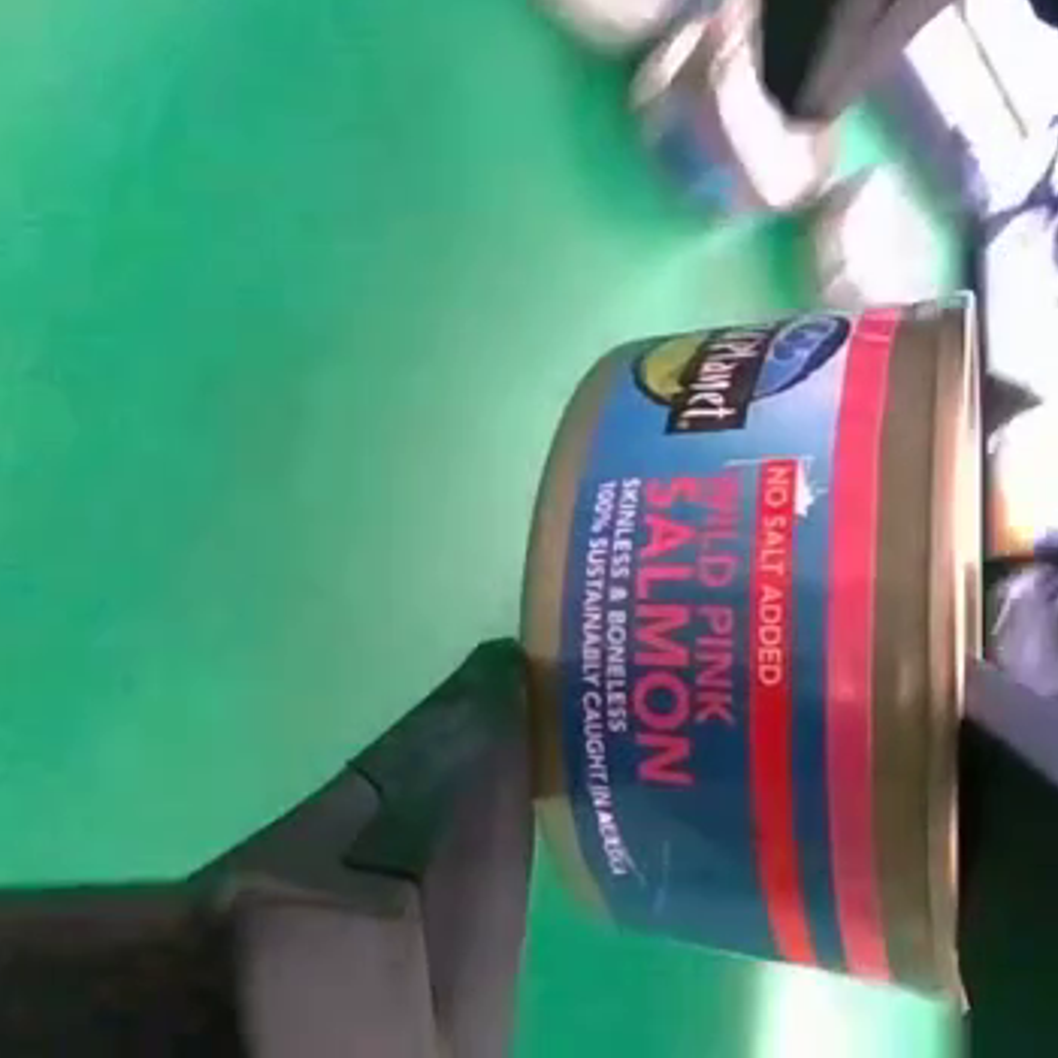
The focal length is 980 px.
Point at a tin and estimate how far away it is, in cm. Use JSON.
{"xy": [754, 539], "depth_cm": 9.0}
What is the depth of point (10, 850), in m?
0.180
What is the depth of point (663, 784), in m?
0.092
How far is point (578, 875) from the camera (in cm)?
10.2
